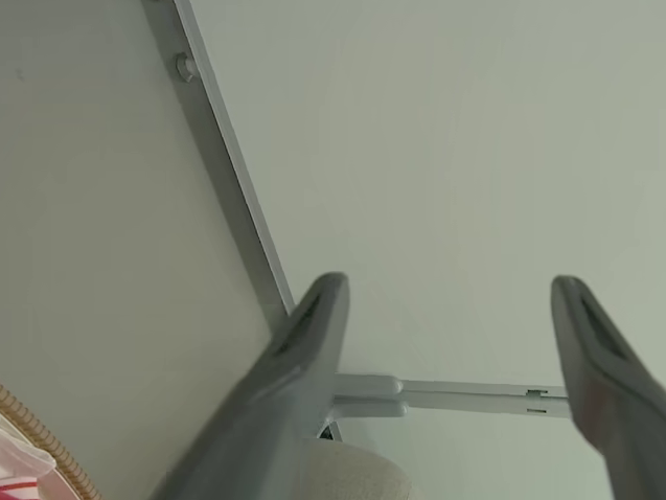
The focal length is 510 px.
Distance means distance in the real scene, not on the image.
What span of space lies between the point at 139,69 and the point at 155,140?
0.076 metres

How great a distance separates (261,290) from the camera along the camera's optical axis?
849mm

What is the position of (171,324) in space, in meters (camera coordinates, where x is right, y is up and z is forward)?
(-0.189, -0.091, 0.662)

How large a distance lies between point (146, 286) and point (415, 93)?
1.227 ft

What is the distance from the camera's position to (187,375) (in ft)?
2.262

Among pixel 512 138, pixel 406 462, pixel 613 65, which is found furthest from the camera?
pixel 406 462

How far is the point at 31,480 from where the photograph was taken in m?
0.381

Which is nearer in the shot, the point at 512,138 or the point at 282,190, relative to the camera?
the point at 512,138

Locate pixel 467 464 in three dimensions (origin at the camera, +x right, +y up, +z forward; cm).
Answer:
(25.9, -41.8, 95.3)

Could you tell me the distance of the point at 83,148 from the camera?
0.540 m

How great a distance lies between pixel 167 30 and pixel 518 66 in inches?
15.80

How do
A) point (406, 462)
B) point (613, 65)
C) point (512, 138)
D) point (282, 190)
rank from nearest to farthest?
point (613, 65)
point (512, 138)
point (282, 190)
point (406, 462)

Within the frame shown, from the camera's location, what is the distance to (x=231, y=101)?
0.687 m

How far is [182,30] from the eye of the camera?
65.7 centimetres

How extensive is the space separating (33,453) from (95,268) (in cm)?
22.5

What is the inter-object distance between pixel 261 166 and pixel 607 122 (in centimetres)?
44.3

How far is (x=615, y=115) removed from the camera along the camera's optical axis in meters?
0.519

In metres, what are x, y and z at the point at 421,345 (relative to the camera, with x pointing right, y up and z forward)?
(0.144, -0.155, 0.818)

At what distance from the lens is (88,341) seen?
55.4cm

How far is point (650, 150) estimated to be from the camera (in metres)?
0.527

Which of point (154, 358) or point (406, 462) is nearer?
point (154, 358)

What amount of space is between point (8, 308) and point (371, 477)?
40.8 cm
